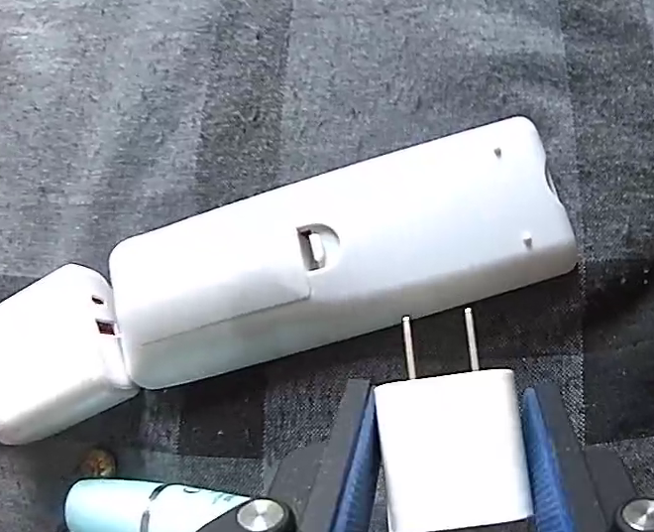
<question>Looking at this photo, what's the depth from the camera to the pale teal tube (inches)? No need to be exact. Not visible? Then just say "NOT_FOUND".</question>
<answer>6 inches</answer>
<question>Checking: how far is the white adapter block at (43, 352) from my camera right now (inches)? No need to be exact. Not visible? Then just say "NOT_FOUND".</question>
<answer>7 inches</answer>
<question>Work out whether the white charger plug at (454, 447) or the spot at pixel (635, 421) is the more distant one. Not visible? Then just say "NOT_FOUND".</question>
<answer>The spot at pixel (635, 421)</answer>
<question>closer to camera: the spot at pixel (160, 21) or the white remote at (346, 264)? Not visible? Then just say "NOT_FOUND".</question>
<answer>The white remote at (346, 264)</answer>
